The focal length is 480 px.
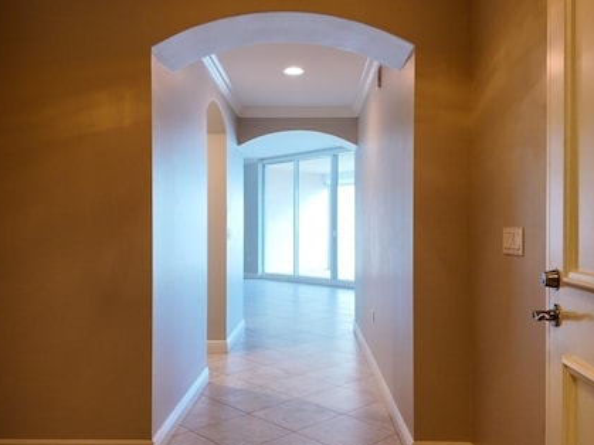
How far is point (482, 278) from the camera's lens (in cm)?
213

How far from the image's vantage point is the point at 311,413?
3.04 m

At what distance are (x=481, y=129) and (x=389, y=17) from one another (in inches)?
27.9

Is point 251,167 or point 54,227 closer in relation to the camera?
point 54,227

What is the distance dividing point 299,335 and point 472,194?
3.43 meters

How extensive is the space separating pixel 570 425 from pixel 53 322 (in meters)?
2.26

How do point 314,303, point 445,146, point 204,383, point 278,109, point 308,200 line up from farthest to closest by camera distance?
point 308,200
point 314,303
point 278,109
point 204,383
point 445,146

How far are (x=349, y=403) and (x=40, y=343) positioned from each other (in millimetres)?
1935

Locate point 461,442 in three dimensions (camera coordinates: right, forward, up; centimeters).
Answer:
(80, 230, -108)

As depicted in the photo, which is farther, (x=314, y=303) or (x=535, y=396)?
(x=314, y=303)

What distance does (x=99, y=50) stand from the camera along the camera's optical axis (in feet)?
7.80

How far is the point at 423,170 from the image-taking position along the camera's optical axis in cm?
230

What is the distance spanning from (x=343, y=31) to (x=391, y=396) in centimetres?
215

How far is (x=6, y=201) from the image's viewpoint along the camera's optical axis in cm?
238

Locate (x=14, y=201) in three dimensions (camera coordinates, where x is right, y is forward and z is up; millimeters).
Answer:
(-1404, 2382, 101)

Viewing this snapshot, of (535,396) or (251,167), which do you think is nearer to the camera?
(535,396)

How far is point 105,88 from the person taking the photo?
2369 mm

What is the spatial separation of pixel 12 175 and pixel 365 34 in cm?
190

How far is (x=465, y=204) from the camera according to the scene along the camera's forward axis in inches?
89.9

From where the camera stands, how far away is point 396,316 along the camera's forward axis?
110 inches

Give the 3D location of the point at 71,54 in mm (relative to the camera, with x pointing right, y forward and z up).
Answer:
(-1117, 2387, 831)

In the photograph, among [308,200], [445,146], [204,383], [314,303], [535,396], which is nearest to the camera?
[535,396]

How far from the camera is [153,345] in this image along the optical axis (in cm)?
240
